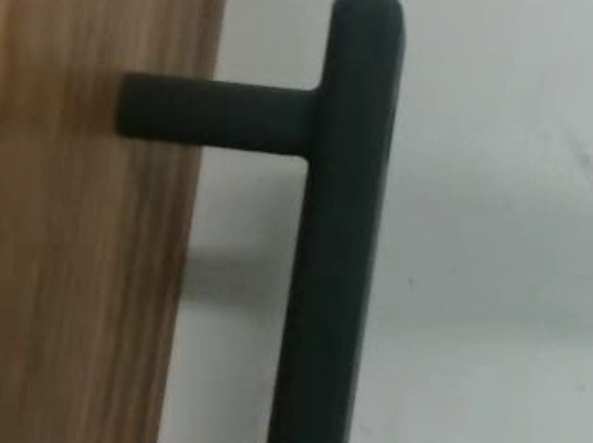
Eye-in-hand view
Q1. How far apart are the point at (592, 104) and the black bar handle at (331, 293) in real space, point to point (centimetres)? Use a full sentence.
A1. The actual distance between the point at (592, 104) and the black bar handle at (331, 293) is close to 11.0 cm.

Q2. I'm trying to figure out if pixel (19, 259) or the point at (592, 104) is closer to the camera. Which? Use a full sentence.
A2. Comparing pixel (19, 259) and the point at (592, 104), the smaller distance from the camera belongs to pixel (19, 259).

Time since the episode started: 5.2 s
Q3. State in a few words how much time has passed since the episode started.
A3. 5.2 s

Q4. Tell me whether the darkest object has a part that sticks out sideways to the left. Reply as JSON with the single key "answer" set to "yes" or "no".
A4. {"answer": "yes"}

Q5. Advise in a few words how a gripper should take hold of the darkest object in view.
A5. Close around the long bar, then pull gently.

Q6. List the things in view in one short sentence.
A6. There is a dark bar handle, a brown wood-grain panel and a pale, smooth surface.

Q7. how far away is the black bar handle at (331, 293) from the camera in this shot
In centimetres, please. Use a full sentence.
A7. The black bar handle at (331, 293) has a depth from the camera of 21.8 cm.

